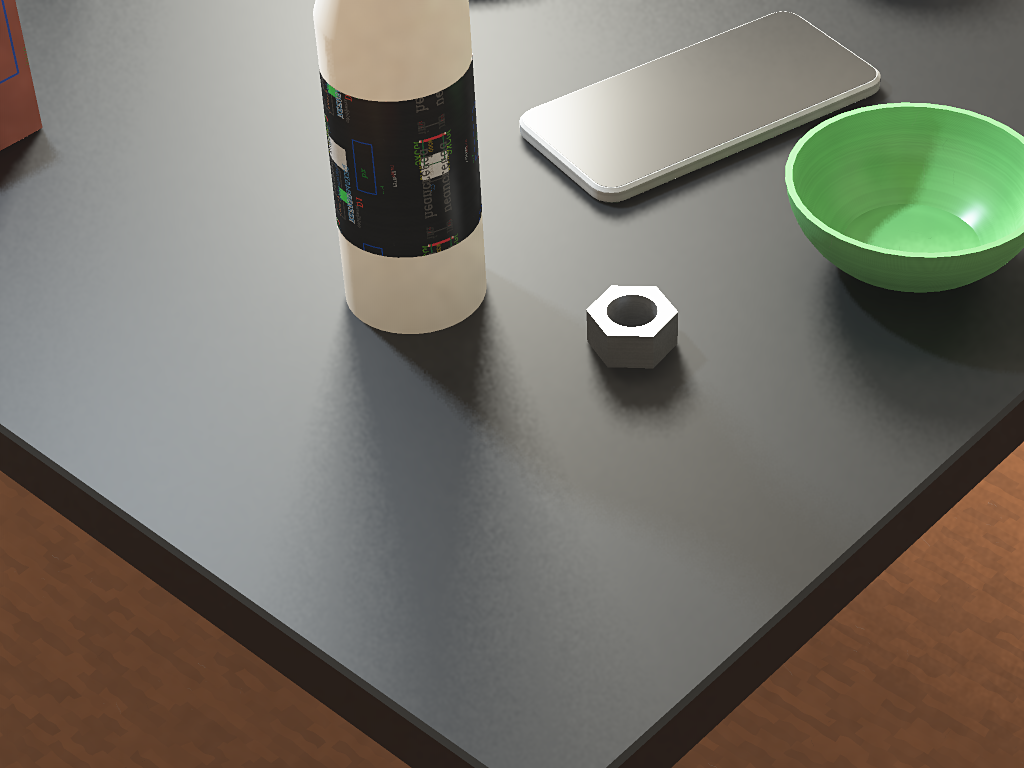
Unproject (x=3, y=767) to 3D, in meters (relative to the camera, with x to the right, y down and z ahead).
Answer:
(-0.408, 0.308, 1.812)

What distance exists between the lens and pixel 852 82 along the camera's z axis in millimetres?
1047

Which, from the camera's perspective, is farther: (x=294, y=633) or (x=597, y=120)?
(x=597, y=120)

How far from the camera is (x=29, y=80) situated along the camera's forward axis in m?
1.041

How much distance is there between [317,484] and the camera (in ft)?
2.848

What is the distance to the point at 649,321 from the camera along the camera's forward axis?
3.038 feet

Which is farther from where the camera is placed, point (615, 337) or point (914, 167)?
point (914, 167)

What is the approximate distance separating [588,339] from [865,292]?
0.392 ft

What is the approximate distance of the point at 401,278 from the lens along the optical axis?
3.003 feet

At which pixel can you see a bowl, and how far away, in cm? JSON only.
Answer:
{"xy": [910, 194], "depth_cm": 98.1}

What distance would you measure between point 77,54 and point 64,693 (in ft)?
2.894

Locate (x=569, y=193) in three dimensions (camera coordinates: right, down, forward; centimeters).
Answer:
(2.6, -8.5, 100.4)

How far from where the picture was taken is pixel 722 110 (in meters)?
1.034

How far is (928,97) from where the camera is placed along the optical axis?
104.9cm

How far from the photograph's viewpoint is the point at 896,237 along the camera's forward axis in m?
0.963

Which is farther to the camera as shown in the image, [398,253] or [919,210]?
[919,210]

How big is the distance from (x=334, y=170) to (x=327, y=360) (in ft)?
0.260

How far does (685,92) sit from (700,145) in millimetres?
43
